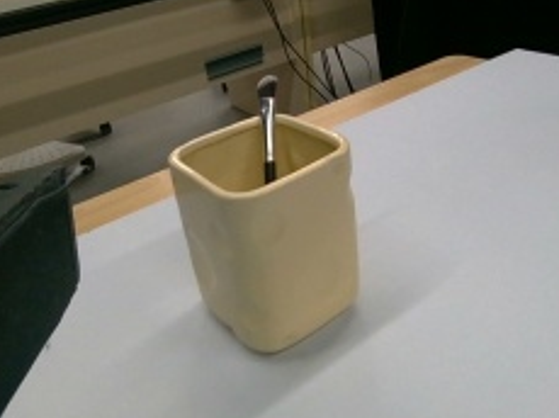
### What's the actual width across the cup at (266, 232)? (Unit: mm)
97 mm

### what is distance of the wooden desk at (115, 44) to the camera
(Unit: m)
1.458 m

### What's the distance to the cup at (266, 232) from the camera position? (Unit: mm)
259 mm

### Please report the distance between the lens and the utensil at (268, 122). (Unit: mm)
321 mm

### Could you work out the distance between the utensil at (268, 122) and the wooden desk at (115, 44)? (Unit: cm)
124.3 cm

